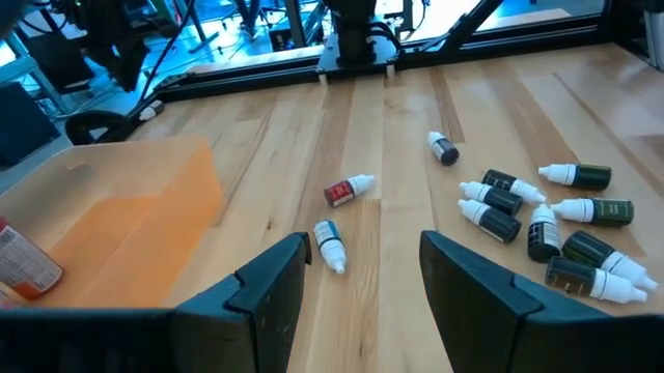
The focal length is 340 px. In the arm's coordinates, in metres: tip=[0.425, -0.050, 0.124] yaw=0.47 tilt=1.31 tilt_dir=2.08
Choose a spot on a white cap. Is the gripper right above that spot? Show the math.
White cap: at (475, 190)
Spot straight below the gripper: below the image
Offset right in the image ~ 0.091 m
Offset up in the image ~ 0.146 m
Image right, in the arm's axes = (cos(yaw), sin(yaw)) = (cos(0.47), sin(0.47)) = (0.892, 0.453)
Image up, in the arm's axes = (-sin(yaw), cos(yaw)) = (-0.453, 0.892)
Move = offset right * image right + offset up * image up = 0.091 * (0.892, 0.453) + 0.146 * (-0.453, 0.892) = (0.015, 0.171) m
New position = tip + move = (0.425, -0.050) + (0.015, 0.171) = (0.440, 0.121) m
Length of the move = sqrt(0.015**2 + 0.171**2) = 0.172 m
Lined up (within 0.02 m)? 0.172 >= 0.02, so no
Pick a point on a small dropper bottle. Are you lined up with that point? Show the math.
Small dropper bottle: at (573, 276)
Spot straight below the gripper: below the image
Offset right in the image ~ 0.119 m
Offset up in the image ~ 0.056 m
Image right, in the arm's axes = (cos(yaw), sin(yaw)) = (cos(0.47), sin(0.47)) = (0.892, 0.453)
Image up, in the arm's axes = (-sin(yaw), cos(yaw)) = (-0.453, 0.892)
Move = offset right * image right + offset up * image up = 0.119 * (0.892, 0.453) + 0.056 * (-0.453, 0.892) = (0.081, 0.104) m
New position = tip + move = (0.425, -0.050) + (0.081, 0.104) = (0.506, 0.054) m
Length of the move = sqrt(0.081**2 + 0.104**2) = 0.132 m
Lined up (within 0.02 m)? 0.132 >= 0.02, so no
